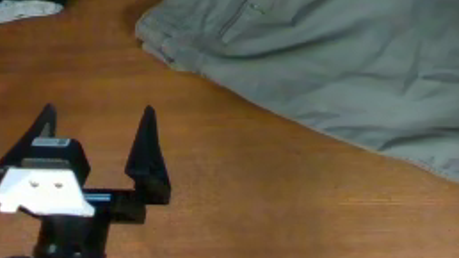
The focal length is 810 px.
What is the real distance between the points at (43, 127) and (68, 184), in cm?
8.0
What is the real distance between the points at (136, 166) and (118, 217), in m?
0.058
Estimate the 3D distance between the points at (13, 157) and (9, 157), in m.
0.003
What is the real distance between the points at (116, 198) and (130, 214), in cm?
2.7
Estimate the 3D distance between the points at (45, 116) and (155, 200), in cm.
13.1
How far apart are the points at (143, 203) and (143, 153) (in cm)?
6.1
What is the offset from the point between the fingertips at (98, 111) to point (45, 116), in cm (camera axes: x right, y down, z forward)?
-4.8, 0.4, -0.5
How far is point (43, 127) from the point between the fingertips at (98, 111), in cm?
5.1
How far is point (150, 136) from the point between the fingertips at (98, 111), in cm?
5.7
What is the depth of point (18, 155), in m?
0.721
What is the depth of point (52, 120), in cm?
76.9
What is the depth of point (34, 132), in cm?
74.0
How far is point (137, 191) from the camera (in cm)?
71.2
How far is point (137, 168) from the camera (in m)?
0.693
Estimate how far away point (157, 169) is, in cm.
74.4
